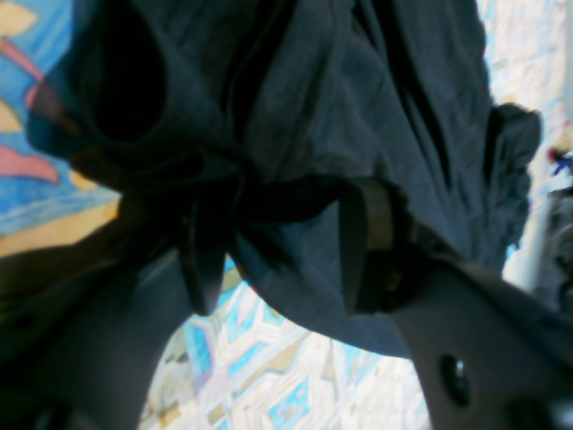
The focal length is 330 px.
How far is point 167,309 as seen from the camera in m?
0.085

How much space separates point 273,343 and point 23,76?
11.6 centimetres

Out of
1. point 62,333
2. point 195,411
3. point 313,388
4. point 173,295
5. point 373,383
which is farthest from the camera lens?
point 373,383

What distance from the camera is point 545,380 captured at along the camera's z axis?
0.050 meters

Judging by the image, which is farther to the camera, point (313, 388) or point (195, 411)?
point (313, 388)

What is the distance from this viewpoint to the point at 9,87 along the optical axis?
0.222ft

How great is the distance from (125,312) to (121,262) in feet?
0.036

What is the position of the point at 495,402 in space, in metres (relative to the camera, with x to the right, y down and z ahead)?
(0.039, 0.035, 0.059)

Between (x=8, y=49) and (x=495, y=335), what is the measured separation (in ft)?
0.363

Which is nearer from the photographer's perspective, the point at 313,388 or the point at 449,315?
the point at 449,315

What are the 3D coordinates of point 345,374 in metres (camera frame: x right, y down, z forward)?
(0.033, 0.091, 0.182)

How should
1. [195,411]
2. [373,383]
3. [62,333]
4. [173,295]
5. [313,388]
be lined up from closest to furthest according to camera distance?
[62,333]
[173,295]
[195,411]
[313,388]
[373,383]

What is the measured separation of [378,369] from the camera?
0.210m

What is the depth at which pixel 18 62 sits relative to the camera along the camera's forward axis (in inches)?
2.67

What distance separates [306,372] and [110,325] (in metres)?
0.115

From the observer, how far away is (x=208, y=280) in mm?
92

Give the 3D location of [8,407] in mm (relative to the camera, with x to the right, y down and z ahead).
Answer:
(-36, 25, 42)

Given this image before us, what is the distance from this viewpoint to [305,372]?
158 millimetres

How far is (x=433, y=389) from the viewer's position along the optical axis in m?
0.076

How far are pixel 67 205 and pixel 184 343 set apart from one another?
53 mm

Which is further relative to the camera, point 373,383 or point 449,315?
point 373,383

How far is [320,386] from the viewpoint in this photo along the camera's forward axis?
0.554 feet
